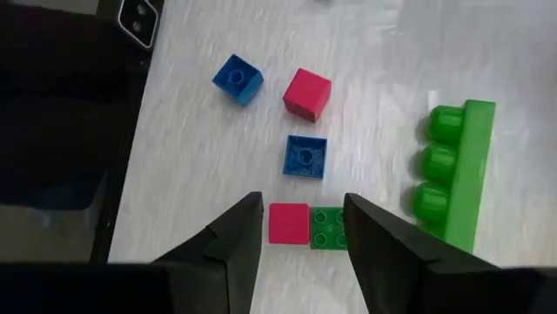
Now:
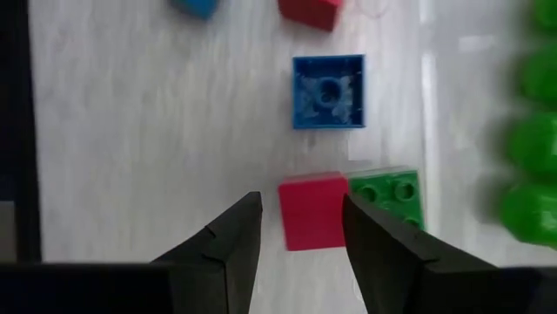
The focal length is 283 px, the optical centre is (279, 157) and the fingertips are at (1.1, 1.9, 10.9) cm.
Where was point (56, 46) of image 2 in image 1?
[155, 106]
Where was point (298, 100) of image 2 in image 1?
[289, 158]
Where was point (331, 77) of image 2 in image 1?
[308, 148]
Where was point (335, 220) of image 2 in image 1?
[301, 230]
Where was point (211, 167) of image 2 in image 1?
[231, 192]
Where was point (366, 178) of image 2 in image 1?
[321, 207]
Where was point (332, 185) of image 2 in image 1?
[300, 209]
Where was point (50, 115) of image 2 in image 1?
[141, 146]
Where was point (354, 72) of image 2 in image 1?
[321, 148]
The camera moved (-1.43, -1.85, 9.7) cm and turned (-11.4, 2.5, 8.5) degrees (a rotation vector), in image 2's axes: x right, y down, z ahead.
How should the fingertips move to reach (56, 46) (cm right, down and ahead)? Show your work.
Match in image 1: (155, 106)
Lens distortion: small
Corrected for the turn = (155, 106) rotated by (11.4, -2.5, -8.5) degrees = (122, 65)
Disparity in x = 122 − 56 = 66 px
Pixels from centre = 122 − 279 = -157 px
Depth = (focal length × move right − pixels from centre × move ahead) ÷ disparity = (283 × (-1.43) − (-157) × 9.7) ÷ 66 = (-404.69 − (-1522.9)) ÷ 66 = 1118.21 ÷ 66 = 16.9 cm
Right of the camera ≈ -13.5 cm
Down from the camera ≈ -6.7 cm
Offset = (right, down, depth) − fingertips = (-13.5, -6.7, 16.9) − (1.1, 1.9, 10.9) = (-14.6, -8.6, 6.0) cm
Is that point where the fingertips would close? no
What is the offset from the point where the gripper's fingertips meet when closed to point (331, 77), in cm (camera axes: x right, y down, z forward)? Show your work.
Match in image 1: (308, 148)
Lens distortion: small
Corrected for the turn = (308, 148) rotated by (11.4, -2.5, -8.5) degrees = (290, 87)
Disparity in x = 290 − 331 = -41 px
Pixels from centre = 290 − 279 = 11 px
Depth = (focal length × move right − pixels from centre × move ahead) ÷ disparity = (283 × (-1.43) − 11 × 9.7) ÷ (-41) = (-404.69 − 106.7) ÷ (-41) = -511.39 ÷ (-41) = 12.5 cm
Right of the camera = (x − centre x) × depth ÷ focal length = (331 − 279) × 12.5 ÷ 283 = 2.3 cm
Down from the camera = (y − centre y) × depth ÷ focal length = (77 − 157) × 12.5 ÷ 283 = -3.5 cm
Offset = (right, down, depth) − fingertips = (2.3, -3.5, 12.5) − (1.1, 1.9, 10.9) = (1.2, -5.4, 1.6) cm
Is that point where the fingertips would close? no
